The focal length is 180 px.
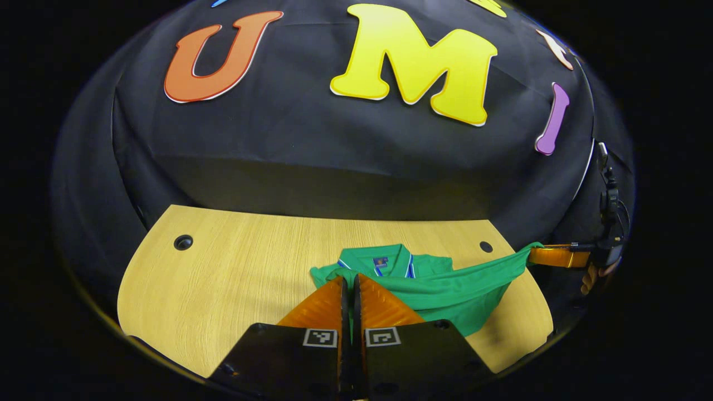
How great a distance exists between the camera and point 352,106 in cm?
20.5

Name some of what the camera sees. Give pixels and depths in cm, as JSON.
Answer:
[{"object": "green shirt", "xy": [445, 289], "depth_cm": 21.0}]

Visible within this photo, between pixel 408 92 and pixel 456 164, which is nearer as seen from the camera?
pixel 408 92

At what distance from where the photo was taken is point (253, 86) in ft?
0.53

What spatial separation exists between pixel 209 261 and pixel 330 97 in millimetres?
378

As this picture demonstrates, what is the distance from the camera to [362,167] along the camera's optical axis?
0.28 m

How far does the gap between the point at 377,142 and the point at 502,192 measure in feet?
1.23

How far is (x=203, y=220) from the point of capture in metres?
0.30

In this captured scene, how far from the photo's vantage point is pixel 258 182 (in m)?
0.28

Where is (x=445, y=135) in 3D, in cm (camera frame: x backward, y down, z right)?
(-24.2, -12.4, 14.5)

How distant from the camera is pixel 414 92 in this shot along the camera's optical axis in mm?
187

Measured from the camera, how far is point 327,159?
26.1 cm

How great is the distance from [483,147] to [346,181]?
10.78 inches

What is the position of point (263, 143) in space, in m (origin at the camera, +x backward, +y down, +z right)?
(-0.228, -0.102, -0.137)

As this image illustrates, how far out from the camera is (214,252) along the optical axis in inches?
10.10

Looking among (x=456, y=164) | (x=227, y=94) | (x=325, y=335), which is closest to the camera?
(x=325, y=335)

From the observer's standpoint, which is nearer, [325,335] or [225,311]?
[325,335]

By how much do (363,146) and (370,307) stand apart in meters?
0.23
